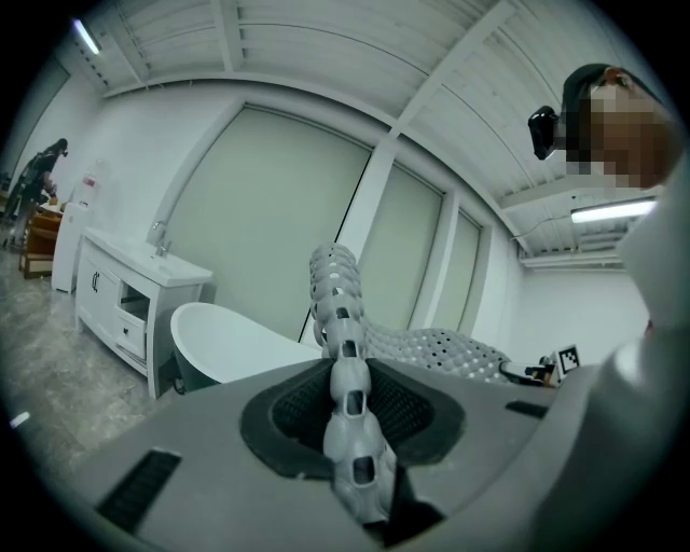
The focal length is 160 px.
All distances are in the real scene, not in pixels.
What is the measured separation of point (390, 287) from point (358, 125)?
1606 mm

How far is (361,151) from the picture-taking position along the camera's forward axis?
140.4cm

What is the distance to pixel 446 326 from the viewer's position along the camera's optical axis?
1.69 metres

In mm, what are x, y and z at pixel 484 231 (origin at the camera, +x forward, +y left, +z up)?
(1761, -1861, 617)

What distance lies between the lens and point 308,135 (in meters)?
1.27

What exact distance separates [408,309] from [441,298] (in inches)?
18.27

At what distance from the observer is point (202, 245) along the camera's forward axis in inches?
41.85

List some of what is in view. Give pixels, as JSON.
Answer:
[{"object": "grey bath mat", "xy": [336, 289]}]

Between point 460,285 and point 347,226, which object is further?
point 460,285

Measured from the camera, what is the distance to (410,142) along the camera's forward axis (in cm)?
134.2

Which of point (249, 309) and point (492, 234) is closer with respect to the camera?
point (249, 309)

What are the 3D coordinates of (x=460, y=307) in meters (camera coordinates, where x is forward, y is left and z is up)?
(1.740, -1.406, -0.380)

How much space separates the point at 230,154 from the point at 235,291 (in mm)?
1251

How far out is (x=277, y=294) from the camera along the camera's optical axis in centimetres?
123.4

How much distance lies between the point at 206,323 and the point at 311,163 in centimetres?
149.4

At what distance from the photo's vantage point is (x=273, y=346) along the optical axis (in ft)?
3.42

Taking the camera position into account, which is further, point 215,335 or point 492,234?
point 492,234

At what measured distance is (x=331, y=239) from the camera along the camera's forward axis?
4.401ft
